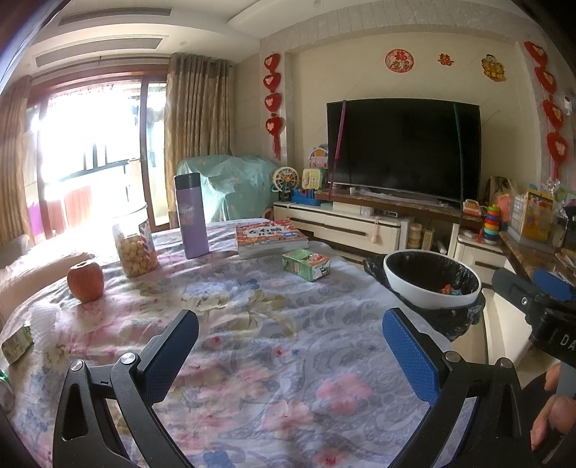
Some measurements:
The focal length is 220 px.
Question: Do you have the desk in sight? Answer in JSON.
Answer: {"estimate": true}

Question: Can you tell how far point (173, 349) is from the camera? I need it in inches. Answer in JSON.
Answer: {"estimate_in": 2.9}

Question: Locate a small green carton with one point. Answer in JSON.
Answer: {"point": [306, 264]}

